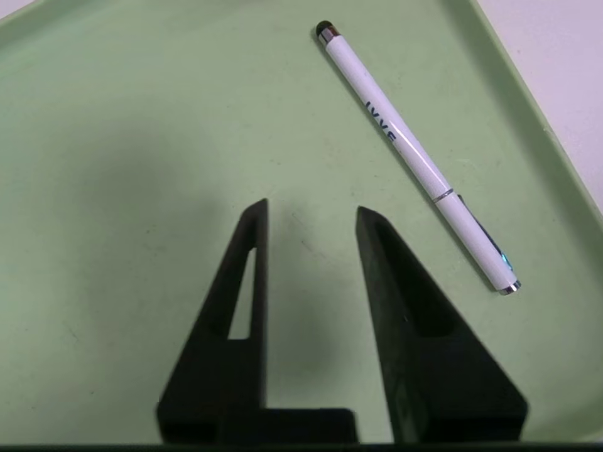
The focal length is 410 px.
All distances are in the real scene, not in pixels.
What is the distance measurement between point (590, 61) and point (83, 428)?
27.2cm

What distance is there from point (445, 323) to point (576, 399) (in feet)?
0.425

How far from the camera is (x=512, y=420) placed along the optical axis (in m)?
0.064

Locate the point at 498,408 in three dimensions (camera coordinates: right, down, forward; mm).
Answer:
(31, 29, 65)

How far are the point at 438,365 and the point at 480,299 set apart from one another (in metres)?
0.111

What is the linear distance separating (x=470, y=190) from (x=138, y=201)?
5.70 inches

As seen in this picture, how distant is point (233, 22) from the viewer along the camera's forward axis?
0.603 feet

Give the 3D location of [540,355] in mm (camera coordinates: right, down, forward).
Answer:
(97, 53, 169)

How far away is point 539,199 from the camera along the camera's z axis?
174mm

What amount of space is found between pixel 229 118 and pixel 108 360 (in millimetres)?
120

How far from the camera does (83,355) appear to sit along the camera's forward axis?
173 millimetres

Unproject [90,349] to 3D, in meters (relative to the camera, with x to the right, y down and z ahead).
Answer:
(-0.094, 0.055, 0.173)

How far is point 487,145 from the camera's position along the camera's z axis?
17.6cm

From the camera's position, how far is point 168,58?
18.3 cm

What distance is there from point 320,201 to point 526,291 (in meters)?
0.093

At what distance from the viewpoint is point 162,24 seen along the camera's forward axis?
0.185 meters

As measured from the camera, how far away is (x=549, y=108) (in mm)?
179

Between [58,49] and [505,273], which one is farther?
[58,49]

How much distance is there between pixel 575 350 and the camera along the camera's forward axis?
16.9 centimetres
